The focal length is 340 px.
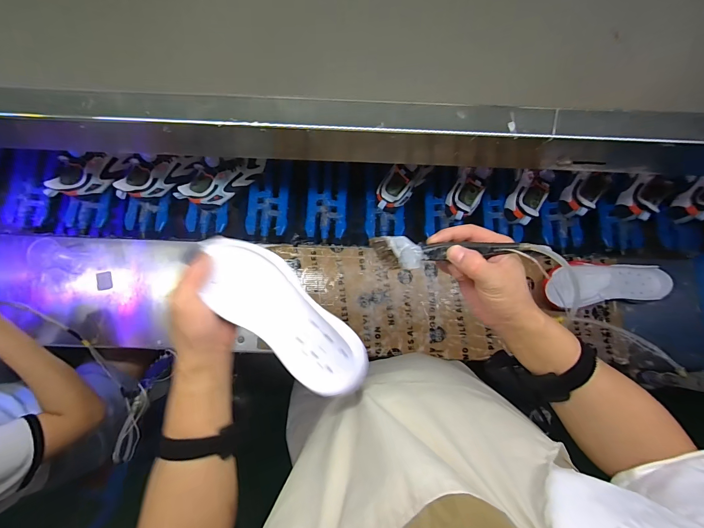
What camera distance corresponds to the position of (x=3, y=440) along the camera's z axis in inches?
20.12

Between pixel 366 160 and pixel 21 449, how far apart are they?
2.680 ft

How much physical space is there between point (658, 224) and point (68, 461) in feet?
4.82

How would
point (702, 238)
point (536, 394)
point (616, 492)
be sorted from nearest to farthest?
point (616, 492) < point (536, 394) < point (702, 238)

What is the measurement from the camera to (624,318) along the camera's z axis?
0.72m

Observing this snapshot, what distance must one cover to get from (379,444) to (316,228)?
57.3 cm

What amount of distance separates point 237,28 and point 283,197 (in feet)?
1.36

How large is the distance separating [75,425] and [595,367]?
0.79m

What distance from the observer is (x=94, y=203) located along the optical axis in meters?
0.78

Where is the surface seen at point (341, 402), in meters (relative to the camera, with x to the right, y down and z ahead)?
(-0.013, 0.166, 0.406)

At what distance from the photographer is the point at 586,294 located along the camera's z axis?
27.71 inches

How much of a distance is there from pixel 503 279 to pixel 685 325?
2.240 feet

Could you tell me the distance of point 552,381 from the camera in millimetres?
373

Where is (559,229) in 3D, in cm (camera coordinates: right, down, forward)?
(49.6, -8.3, 80.7)

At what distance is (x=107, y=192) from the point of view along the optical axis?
0.78 meters

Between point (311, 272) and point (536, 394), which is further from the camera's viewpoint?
point (311, 272)

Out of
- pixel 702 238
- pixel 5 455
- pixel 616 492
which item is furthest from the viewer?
pixel 702 238

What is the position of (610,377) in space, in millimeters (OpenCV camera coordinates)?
(268, 118, 350)

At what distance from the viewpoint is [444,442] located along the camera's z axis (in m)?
0.29

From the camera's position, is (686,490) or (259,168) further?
(259,168)

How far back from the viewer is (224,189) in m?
0.75

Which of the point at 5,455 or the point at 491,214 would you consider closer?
the point at 5,455

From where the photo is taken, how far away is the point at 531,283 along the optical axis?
2.445 feet
